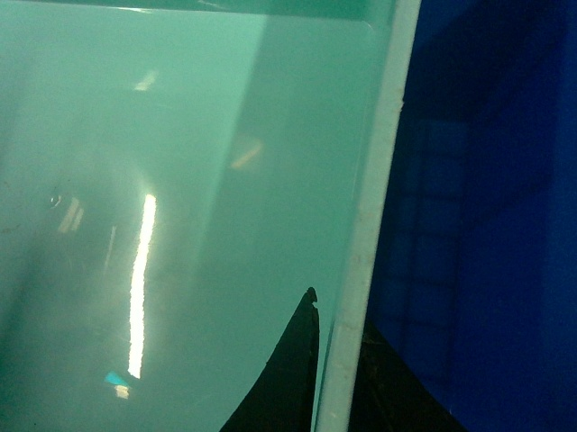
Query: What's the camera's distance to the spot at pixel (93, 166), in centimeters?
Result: Approximately 17.4 cm.
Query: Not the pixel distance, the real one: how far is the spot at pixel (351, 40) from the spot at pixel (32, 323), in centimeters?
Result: They're about 19.4 cm apart.
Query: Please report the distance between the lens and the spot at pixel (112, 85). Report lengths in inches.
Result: The depth is 7.0 in.
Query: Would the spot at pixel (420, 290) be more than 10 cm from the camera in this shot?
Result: Yes.
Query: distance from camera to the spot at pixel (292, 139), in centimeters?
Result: It's about 16.2 cm away.
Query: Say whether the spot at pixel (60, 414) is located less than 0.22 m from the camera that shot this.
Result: Yes.
